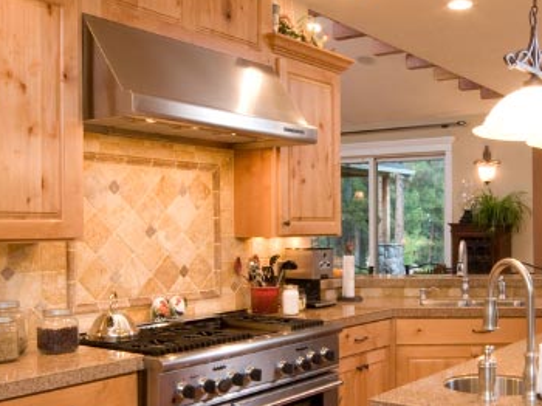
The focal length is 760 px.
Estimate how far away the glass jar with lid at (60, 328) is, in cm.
290.9
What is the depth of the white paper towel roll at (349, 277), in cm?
482.0
